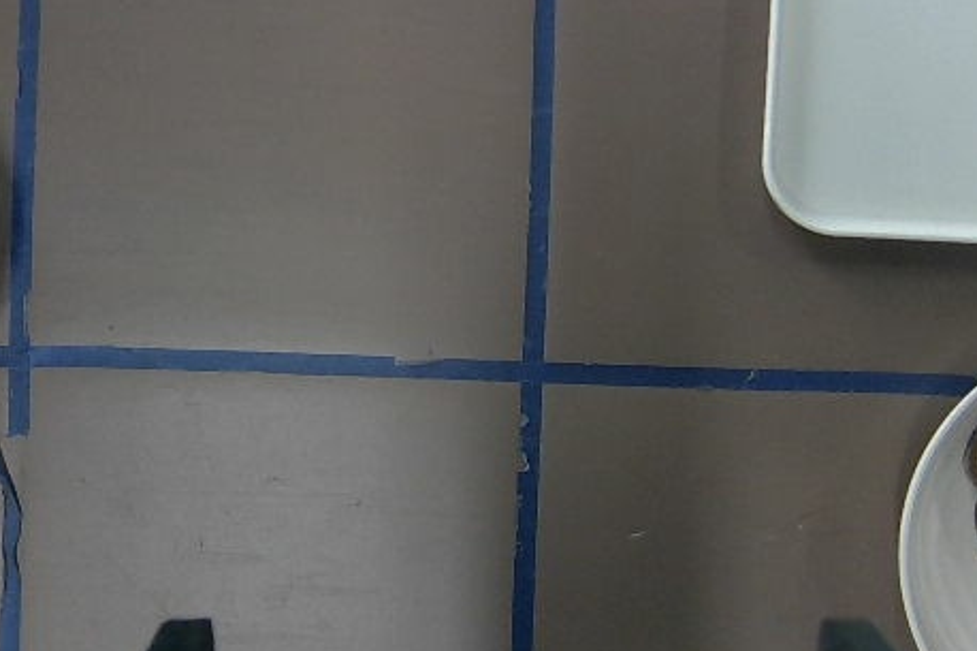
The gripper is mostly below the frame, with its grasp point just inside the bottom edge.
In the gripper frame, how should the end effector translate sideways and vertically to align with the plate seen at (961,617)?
right 9.0 inches; down 4.8 inches

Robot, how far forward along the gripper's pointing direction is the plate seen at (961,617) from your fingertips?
10.9 inches

